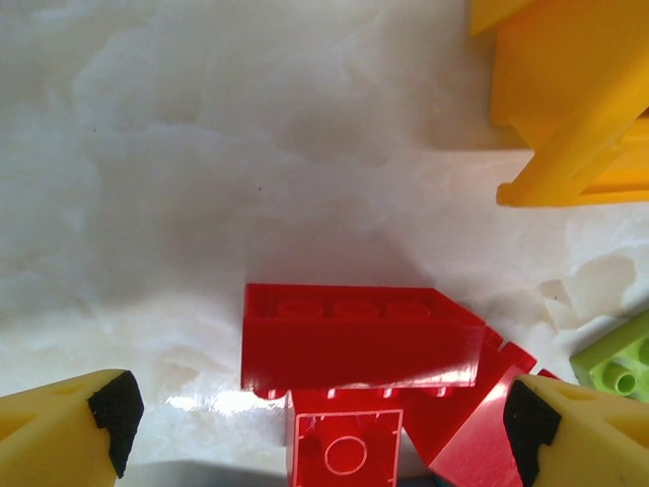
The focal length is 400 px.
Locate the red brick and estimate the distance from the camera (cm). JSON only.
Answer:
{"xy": [355, 336], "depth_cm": 10.0}

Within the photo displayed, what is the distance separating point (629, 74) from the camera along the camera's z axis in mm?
71

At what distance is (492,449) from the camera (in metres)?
0.113

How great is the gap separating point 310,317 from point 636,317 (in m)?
0.133

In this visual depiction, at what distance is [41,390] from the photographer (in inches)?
3.10

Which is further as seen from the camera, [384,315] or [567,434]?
[384,315]

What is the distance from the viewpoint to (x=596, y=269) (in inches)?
5.71

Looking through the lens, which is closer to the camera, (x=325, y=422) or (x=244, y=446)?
(x=325, y=422)

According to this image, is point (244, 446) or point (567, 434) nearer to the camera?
point (567, 434)

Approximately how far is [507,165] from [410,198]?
0.117 ft

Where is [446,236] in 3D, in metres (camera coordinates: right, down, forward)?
(0.043, -0.003, 0.134)

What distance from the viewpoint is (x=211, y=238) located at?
0.122 meters

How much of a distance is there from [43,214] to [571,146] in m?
0.136

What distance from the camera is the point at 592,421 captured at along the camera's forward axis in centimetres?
6.8

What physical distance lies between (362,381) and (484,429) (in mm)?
40

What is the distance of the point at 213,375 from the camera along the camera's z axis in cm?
12.9

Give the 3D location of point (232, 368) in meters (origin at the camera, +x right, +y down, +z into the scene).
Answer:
(-0.028, 0.040, 0.130)

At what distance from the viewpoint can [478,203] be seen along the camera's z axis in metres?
0.133
